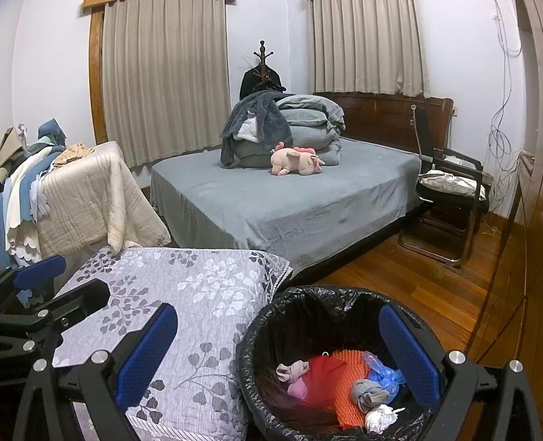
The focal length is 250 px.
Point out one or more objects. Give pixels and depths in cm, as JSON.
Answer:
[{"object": "pink plush toy", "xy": [298, 160], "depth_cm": 137.6}, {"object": "black chair", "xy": [447, 199], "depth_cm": 115.7}, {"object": "blue plastic bag", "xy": [384, 375], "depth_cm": 34.4}, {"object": "crumpled white tissue", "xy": [380, 417], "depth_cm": 26.9}, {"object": "black-lined trash bin", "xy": [262, 361], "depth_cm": 35.1}, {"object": "grey bed", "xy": [298, 199], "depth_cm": 105.7}]

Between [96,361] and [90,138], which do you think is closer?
[96,361]

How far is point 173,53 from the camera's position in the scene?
2093 mm

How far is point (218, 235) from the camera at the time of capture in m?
0.969

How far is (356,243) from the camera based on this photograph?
130.6 centimetres

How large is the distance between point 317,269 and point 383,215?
0.552 m

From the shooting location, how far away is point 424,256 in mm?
1346

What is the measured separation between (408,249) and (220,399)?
1504 millimetres

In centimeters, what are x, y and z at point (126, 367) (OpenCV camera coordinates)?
(-5.4, 5.2, 6.7)

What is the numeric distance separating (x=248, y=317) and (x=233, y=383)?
145 mm

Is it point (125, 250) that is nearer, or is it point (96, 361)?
point (96, 361)

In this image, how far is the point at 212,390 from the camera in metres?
0.298

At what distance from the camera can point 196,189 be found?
4.232ft

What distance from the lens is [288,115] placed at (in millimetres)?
1532

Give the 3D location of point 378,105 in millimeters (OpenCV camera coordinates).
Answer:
(1084, -1213, 2191)

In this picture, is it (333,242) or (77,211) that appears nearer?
(77,211)

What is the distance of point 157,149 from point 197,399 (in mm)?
2688

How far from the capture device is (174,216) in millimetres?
1628
